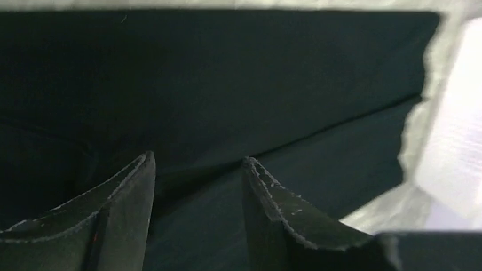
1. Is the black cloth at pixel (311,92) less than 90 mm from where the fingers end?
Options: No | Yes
No
